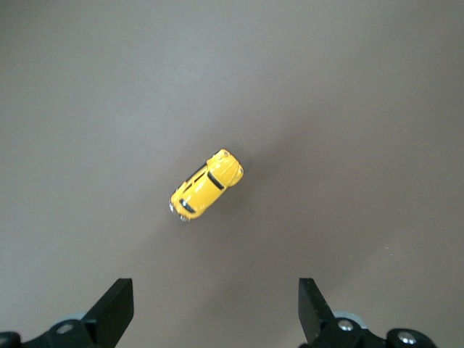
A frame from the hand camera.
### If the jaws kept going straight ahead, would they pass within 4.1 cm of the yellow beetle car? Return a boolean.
false

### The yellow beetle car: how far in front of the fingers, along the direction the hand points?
around 20.9 cm

